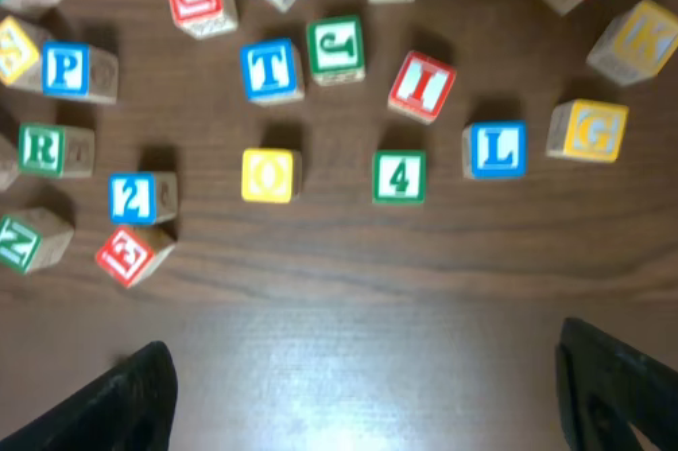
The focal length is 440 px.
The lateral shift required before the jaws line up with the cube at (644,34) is 15.9 centimeters to the right.
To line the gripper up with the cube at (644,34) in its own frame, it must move 5.9 centimeters up.
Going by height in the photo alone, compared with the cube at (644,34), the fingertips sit lower.
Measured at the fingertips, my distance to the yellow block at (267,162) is 18.3 centimeters.
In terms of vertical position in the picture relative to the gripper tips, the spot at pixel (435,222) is further up.
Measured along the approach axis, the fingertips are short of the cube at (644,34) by 18.4 centimeters.
